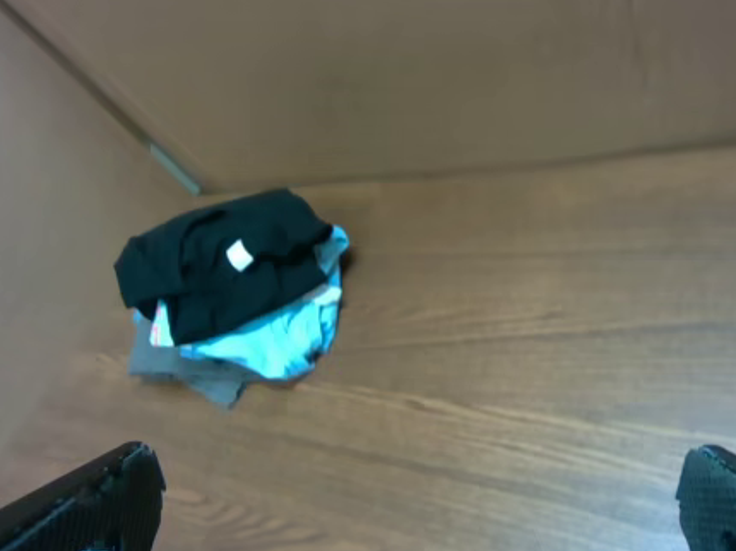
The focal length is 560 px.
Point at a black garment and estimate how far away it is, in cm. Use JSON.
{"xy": [175, 269], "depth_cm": 71.2}
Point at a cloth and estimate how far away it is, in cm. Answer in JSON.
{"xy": [216, 377], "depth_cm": 75.6}
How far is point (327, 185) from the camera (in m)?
0.99
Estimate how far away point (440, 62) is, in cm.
68.6
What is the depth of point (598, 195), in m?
0.71
